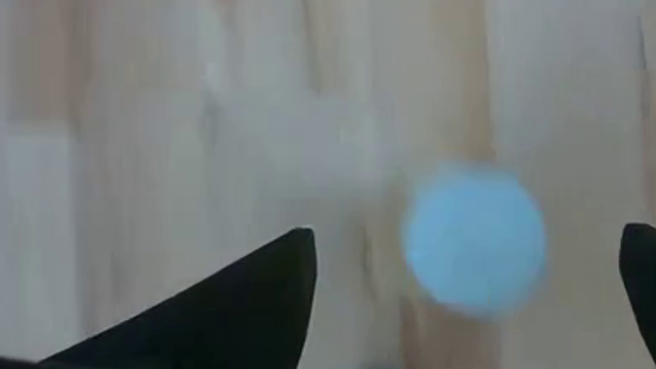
Query: I need to know which of the round white cap at (473, 240) and the spot at (328, 63) is farther from the camera.
Result: The spot at (328, 63)
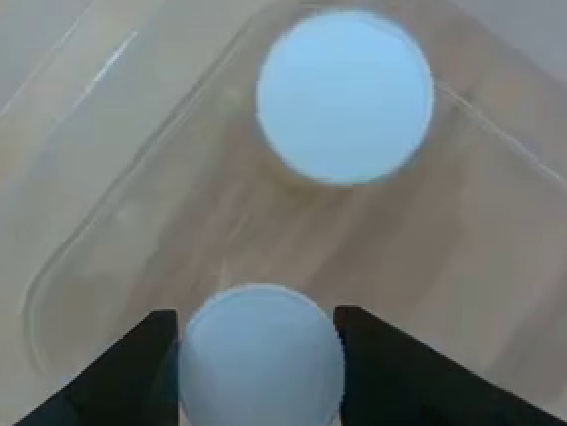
Query: I need to know which of the spot at (327, 279) and the white-capped bottle at (261, 368) is farther from the camera.
Result: The spot at (327, 279)
